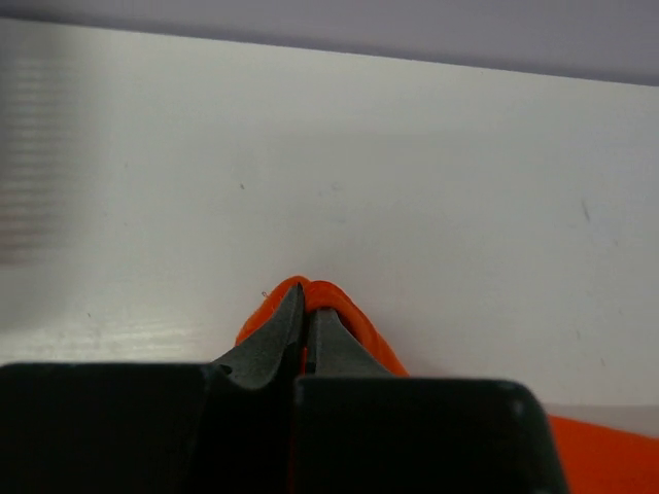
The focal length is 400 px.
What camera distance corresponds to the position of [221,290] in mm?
317

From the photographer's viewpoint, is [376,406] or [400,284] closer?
[376,406]

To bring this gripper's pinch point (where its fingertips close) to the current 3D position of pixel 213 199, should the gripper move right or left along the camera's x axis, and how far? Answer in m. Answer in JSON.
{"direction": "left", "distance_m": 0.089}

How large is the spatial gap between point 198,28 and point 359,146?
17.7cm

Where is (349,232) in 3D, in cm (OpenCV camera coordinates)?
(1.9, -1.5, 35.5)

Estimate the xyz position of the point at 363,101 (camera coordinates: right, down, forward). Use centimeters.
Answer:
(3.5, -14.4, 39.1)

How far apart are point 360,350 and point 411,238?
0.948 feet

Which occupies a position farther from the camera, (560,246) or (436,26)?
(560,246)

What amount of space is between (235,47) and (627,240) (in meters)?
0.451

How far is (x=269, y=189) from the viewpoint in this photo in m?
0.346

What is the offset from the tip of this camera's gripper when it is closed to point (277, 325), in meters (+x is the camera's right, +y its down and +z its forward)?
(-0.007, 0.002, -0.044)

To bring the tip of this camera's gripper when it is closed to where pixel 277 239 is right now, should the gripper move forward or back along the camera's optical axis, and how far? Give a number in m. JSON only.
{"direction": "forward", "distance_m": 0.188}

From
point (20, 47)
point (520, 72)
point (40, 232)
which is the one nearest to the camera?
point (40, 232)

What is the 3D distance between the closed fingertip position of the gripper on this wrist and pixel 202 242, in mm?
199

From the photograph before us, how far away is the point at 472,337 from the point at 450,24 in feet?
0.948

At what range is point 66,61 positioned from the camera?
13.04 inches

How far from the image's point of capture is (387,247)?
1.181 ft

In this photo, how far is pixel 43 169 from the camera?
0.307 meters

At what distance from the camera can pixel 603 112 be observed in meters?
0.470

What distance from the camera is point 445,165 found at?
1.300 feet

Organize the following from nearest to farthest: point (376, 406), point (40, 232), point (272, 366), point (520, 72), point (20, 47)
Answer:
point (376, 406) → point (272, 366) → point (40, 232) → point (20, 47) → point (520, 72)

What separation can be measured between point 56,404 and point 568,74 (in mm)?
568

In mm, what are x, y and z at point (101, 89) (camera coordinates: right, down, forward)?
(-189, -134, 333)

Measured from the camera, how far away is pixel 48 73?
325 mm

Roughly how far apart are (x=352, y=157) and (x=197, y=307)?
190 mm

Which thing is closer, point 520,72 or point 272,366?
point 272,366

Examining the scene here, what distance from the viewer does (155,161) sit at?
12.95 inches
